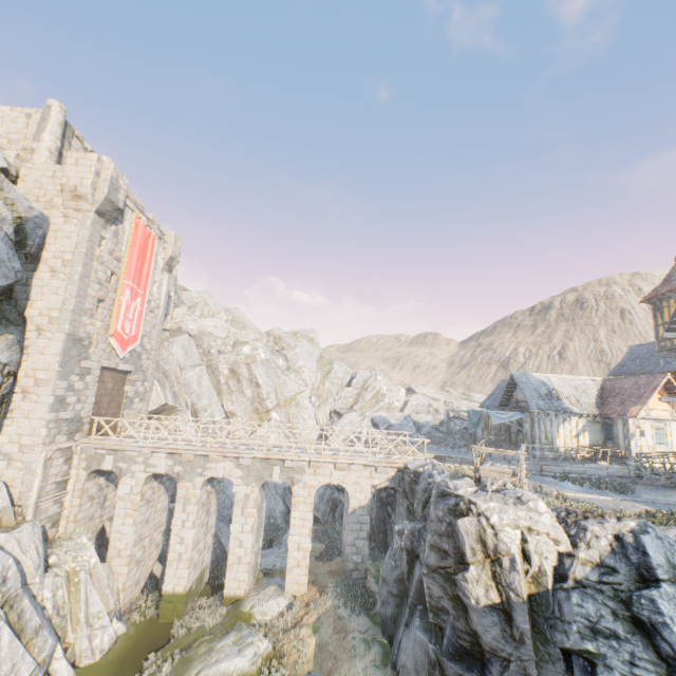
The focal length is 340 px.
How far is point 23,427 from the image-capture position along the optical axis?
51.2 feet

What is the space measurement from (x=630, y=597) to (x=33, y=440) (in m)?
22.1

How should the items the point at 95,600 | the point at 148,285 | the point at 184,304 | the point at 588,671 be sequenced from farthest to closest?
the point at 184,304
the point at 148,285
the point at 95,600
the point at 588,671

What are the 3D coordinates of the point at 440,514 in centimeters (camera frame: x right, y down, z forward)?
(354, 608, 1161)

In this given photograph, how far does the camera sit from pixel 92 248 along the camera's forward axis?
17.8m

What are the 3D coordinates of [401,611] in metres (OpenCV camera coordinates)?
(2.52, 10.77, 13.33)

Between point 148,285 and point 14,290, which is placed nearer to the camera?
point 14,290

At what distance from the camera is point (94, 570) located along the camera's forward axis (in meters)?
15.9

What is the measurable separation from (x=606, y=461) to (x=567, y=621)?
2011 centimetres

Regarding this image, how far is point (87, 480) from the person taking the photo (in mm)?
17828

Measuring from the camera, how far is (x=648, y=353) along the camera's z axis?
29.4m

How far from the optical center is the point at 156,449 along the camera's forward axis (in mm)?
17719

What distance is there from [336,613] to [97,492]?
14.3 m

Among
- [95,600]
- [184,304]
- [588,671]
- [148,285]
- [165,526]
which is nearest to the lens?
[588,671]

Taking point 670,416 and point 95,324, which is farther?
point 670,416

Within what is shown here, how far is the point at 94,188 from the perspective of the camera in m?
17.7

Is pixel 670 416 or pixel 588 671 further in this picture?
pixel 670 416

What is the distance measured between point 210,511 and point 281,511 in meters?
10.1

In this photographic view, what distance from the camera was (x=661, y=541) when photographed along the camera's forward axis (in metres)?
8.36

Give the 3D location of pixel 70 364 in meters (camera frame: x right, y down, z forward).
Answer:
(-13.34, 1.34, 16.84)

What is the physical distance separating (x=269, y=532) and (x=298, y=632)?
43.0 feet

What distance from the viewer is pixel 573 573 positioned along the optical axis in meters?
8.38

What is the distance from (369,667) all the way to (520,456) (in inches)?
380
